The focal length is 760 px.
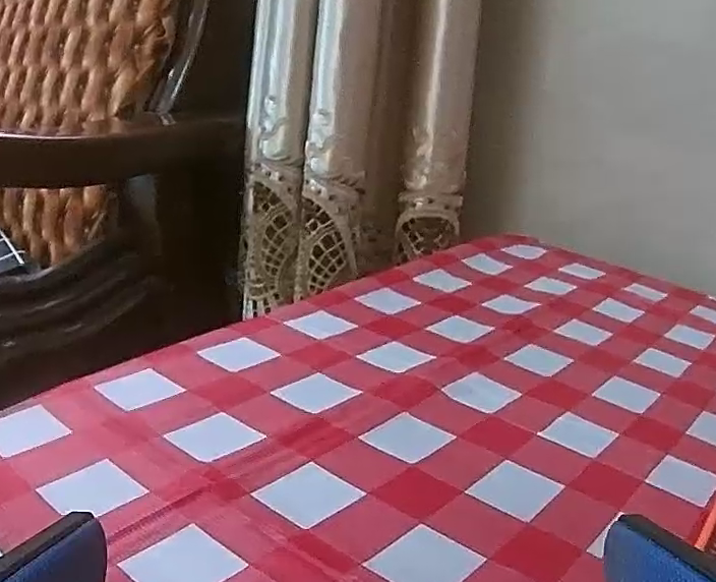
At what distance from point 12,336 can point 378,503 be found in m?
0.50

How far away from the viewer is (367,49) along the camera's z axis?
0.64 meters

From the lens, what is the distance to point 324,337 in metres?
0.43

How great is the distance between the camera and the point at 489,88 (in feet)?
2.35

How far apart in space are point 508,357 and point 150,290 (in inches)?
17.52

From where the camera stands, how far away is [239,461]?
301 millimetres

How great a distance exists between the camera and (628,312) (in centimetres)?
51.9

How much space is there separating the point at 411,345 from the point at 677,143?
0.35 meters

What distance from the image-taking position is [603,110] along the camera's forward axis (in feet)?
2.13

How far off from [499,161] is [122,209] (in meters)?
0.38

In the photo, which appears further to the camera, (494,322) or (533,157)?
(533,157)

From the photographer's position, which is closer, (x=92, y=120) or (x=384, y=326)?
(x=384, y=326)

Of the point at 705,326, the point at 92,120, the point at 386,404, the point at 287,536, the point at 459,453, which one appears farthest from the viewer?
the point at 92,120

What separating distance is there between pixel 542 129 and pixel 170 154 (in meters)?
0.35

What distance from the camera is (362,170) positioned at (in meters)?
0.67

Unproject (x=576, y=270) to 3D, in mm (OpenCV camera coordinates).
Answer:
(176, -18, 597)

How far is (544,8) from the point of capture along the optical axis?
2.180 feet

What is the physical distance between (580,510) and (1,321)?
22.56 inches

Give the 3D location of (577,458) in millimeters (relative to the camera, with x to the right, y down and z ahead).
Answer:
(99, 75, 328)

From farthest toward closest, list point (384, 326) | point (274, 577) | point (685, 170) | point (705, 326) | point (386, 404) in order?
point (685, 170), point (705, 326), point (384, 326), point (386, 404), point (274, 577)

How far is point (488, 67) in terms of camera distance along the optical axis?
28.06 inches

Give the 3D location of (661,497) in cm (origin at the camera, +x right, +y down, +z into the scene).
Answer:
(13.2, 8.8, 30.2)

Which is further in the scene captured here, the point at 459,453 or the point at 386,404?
the point at 386,404
